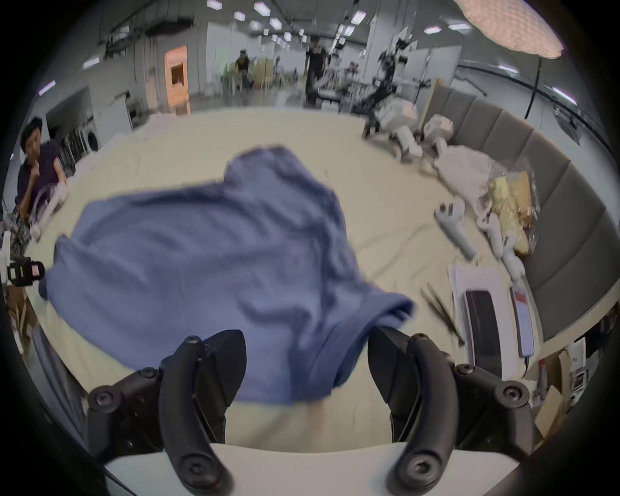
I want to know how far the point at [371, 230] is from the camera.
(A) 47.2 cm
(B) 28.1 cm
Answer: B
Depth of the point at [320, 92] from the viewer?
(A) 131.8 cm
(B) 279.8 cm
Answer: B
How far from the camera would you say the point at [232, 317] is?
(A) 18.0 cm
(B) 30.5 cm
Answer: A
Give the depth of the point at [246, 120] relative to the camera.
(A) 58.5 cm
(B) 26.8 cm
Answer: A
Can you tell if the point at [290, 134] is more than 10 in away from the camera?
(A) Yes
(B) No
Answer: A
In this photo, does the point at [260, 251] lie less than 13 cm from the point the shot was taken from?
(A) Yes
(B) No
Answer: B
